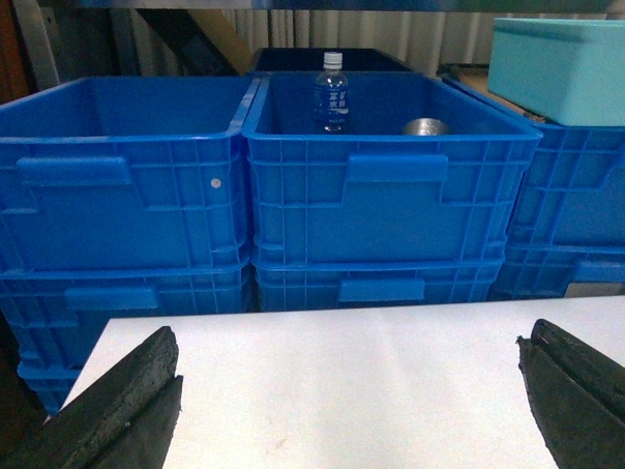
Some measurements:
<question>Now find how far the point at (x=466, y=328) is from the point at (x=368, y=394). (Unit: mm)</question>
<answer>Just about 156 mm.</answer>
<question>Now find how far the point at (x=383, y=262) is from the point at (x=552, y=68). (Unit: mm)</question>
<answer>Just about 293 mm.</answer>
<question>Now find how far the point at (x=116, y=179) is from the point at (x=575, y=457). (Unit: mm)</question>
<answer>Just about 427 mm.</answer>
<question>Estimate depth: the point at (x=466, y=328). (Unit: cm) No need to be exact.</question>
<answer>The camera is 48 cm from the point at (x=466, y=328).</answer>
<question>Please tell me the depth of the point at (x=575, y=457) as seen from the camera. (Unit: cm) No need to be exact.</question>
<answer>Roughly 8 cm from the viewpoint.</answer>
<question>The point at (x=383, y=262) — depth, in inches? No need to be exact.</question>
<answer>Around 20 in.</answer>
